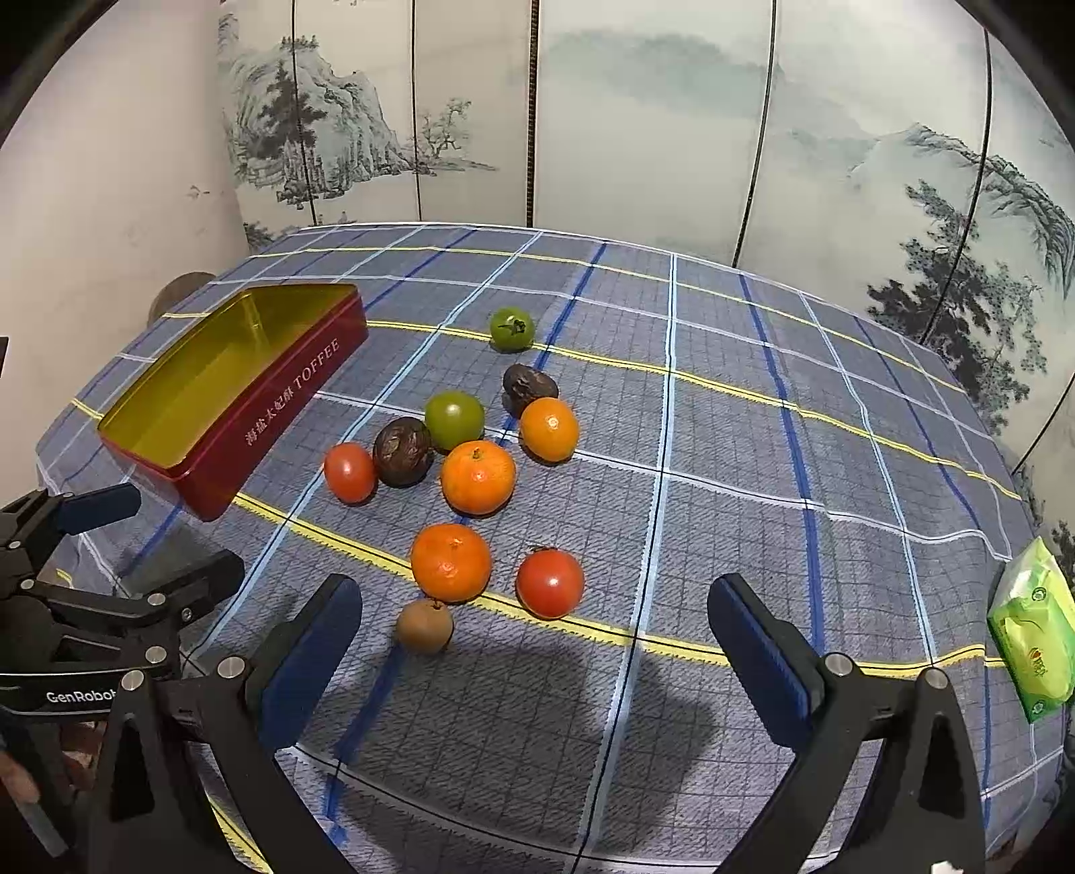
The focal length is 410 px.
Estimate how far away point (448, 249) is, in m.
0.525
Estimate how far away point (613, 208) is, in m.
0.807
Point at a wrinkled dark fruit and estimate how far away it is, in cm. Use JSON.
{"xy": [404, 444], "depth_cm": 22.8}
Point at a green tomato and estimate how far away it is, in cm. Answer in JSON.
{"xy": [453, 417], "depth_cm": 24.0}
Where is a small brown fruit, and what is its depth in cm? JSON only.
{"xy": [423, 626], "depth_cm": 16.1}
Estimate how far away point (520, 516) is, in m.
0.228
